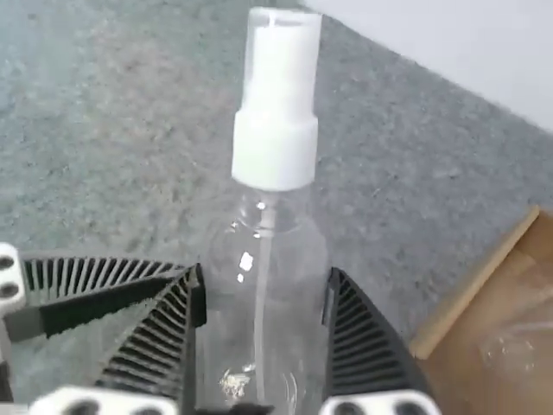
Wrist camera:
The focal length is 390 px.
further back: point column 465, row 188 or the bottle near column 260, row 252 ... Point column 465, row 188
Euclidean distance point column 465, row 188 to point column 371, row 96 ... 0.155 metres
sensor-to-point column 371, row 96 distance ... 0.475 metres
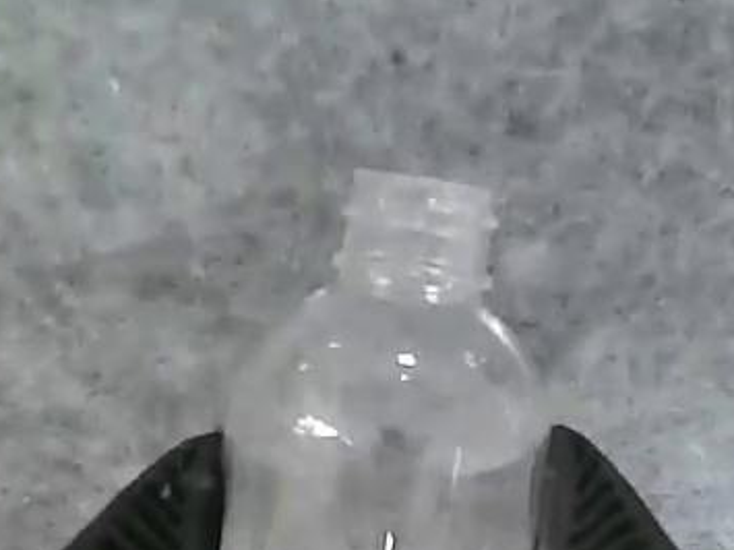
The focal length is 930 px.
Euclidean distance point column 276, row 203 to point column 112, row 9 ... 0.033 metres
sensor-to-point column 240, row 282 distance ... 0.138 metres
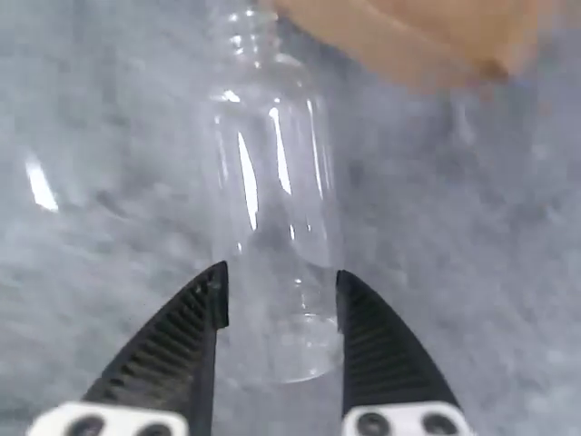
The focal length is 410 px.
Euclidean distance point column 96, row 262 to point column 383, row 388 ... 0.112 metres
sensor-to-point column 96, row 262 distance ... 0.149 metres
